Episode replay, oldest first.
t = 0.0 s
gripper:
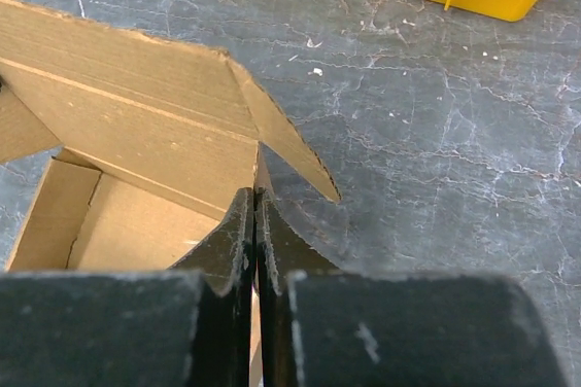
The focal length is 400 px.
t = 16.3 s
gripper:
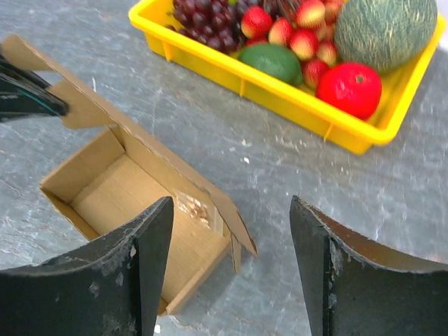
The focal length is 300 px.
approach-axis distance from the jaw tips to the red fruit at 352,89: 0.20 meters
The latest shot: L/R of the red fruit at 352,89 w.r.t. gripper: right
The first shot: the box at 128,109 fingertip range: 0.07 meters
